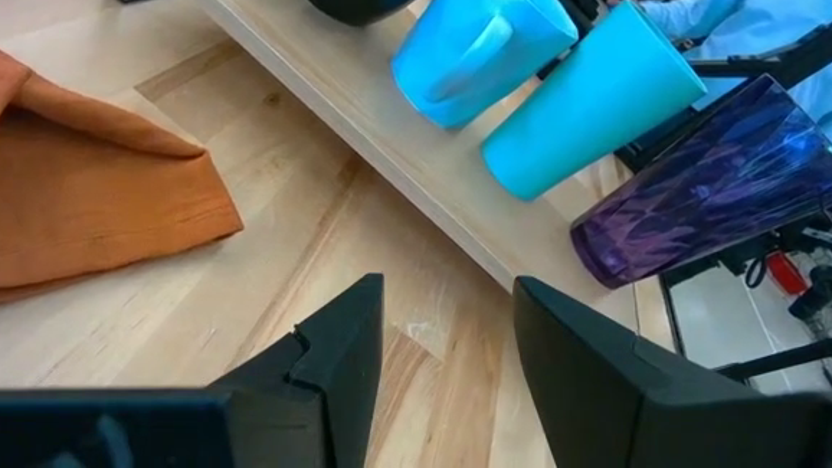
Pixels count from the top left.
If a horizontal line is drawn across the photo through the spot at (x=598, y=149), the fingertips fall below it.
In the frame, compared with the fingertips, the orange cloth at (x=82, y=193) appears higher.
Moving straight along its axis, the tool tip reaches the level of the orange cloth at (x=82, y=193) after 7.1 centimeters.
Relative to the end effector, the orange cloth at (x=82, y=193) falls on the left.
